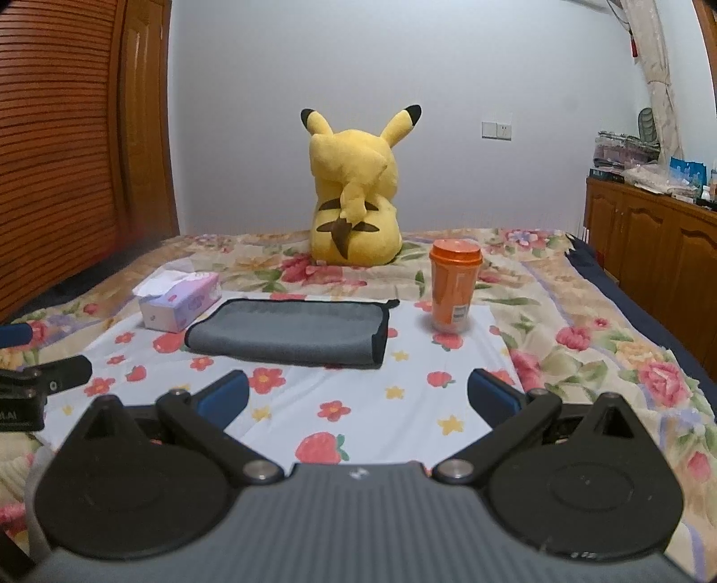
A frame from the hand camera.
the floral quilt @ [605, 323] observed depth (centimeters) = 53.6
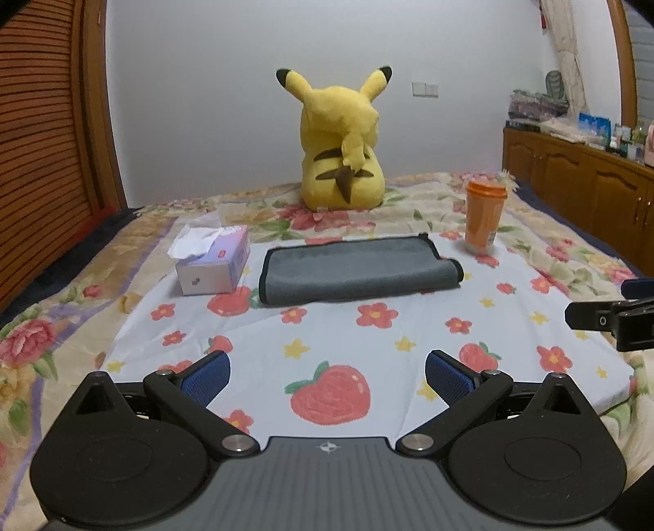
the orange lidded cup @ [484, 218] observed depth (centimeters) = 49.9
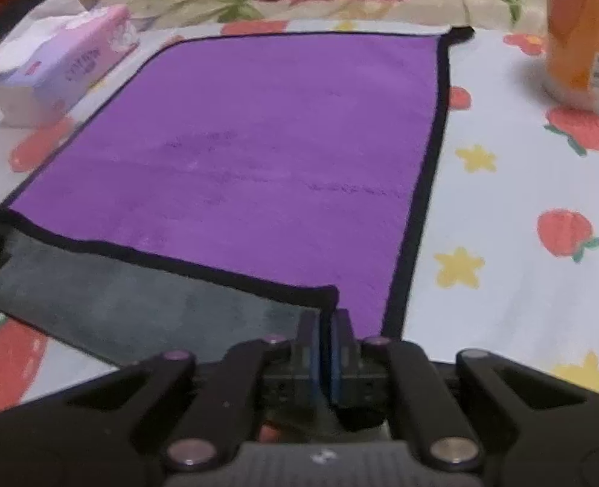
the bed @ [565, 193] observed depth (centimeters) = 22.3
